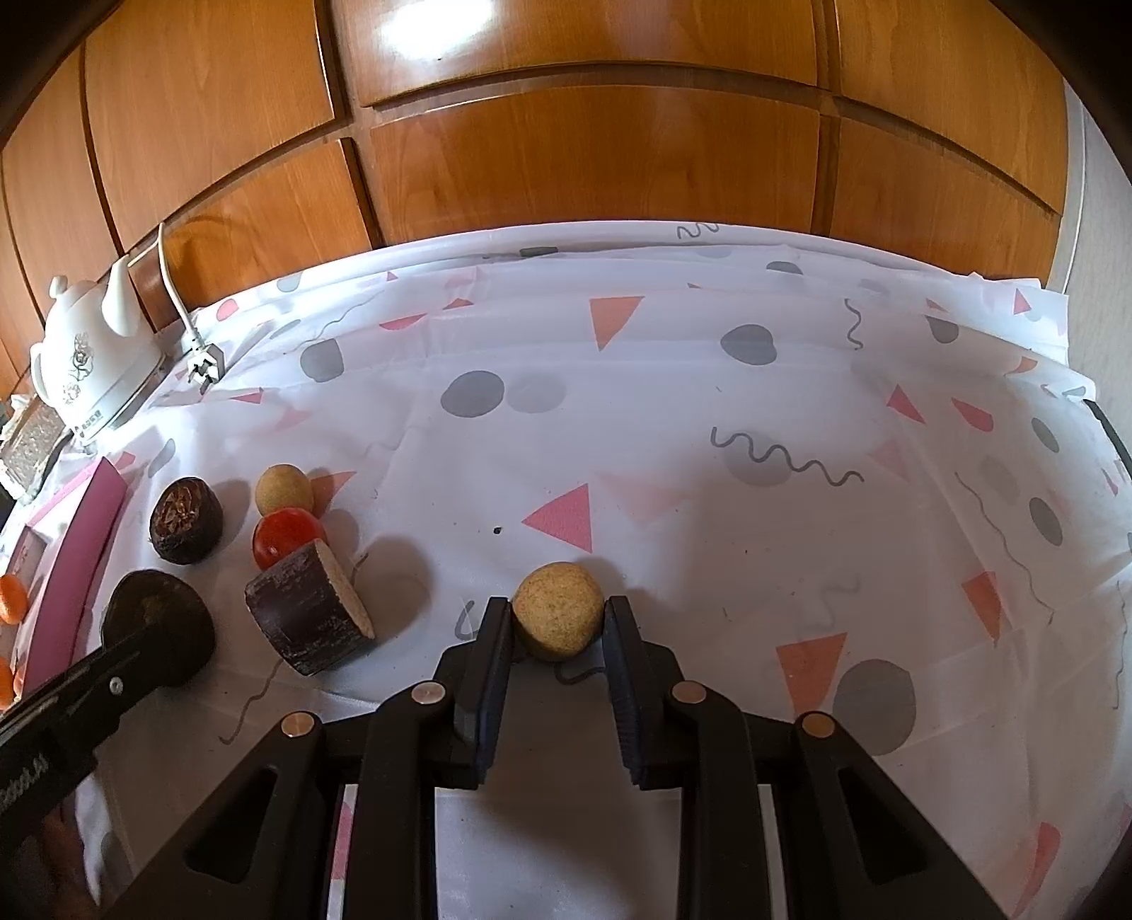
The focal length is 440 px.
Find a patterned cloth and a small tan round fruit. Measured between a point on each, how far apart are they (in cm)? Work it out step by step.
Patterned cloth: pixel (842, 474), depth ~ 14.8 cm
Small tan round fruit: pixel (559, 601), depth ~ 11.0 cm
Difference in the image plane ~ 12.0 cm
Depth difference = 14.8 - 11.0 = 3.8 cm
Straight-line distance = sqrt(difference in the image plane**2 + depth difference**2) = sqrt(12.0**2 + 3.8**2) = 12.6 cm
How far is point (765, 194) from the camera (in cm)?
26.2
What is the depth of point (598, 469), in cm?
16.4
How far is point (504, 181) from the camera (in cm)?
28.0
